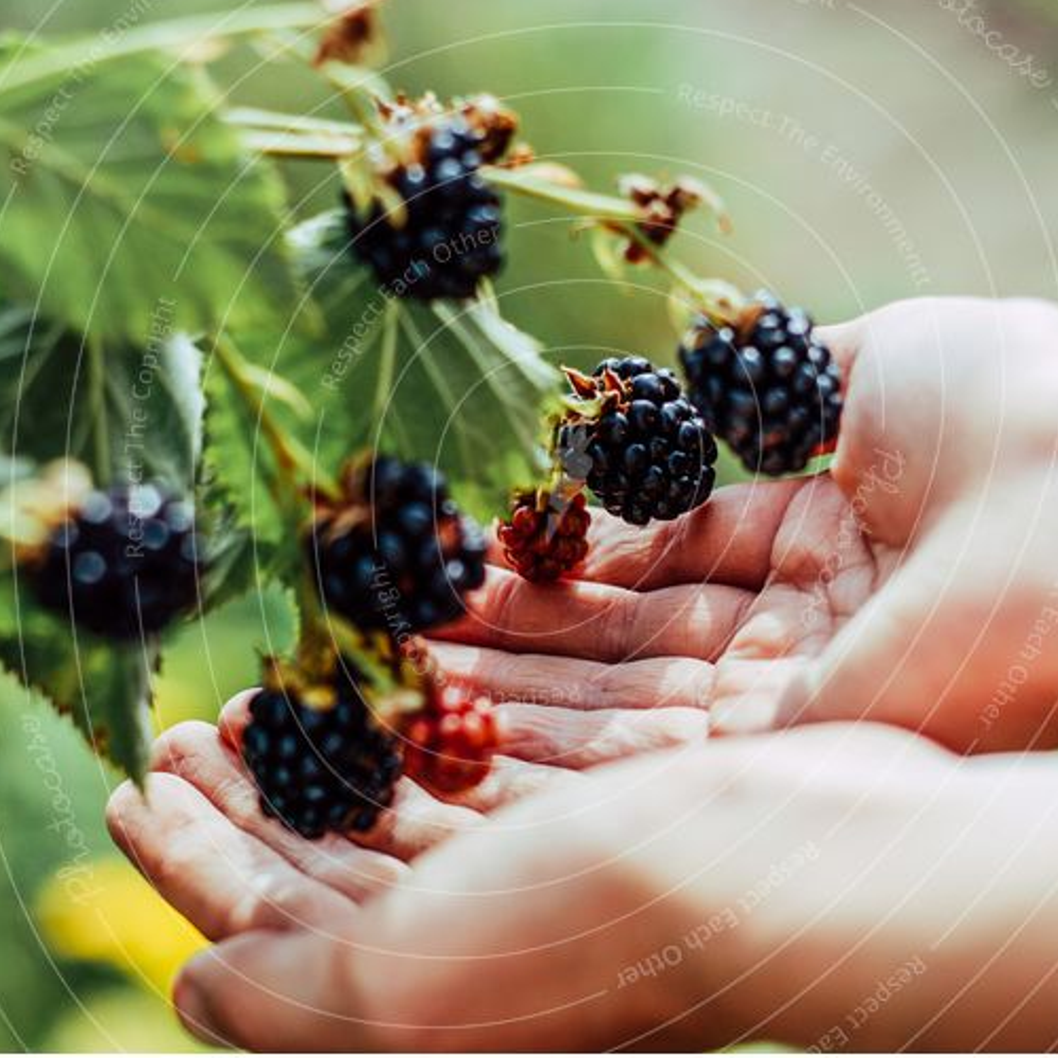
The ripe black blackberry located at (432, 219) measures 0.02m across.
